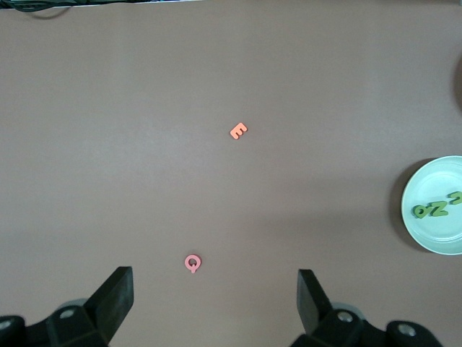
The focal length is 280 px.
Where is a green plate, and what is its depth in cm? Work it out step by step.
Location: (437, 180)
Edge pixels: (431, 161), (431, 251)
Size in the image = 251 - 161 = 90 px
Actual size: about 18.0 cm
Distance = focal length * actual size / size in the image = 280 * 18.0 / 90 = 56.0 cm
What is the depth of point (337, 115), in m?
0.572
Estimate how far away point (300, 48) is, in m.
0.568
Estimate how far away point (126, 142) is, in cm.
58.6
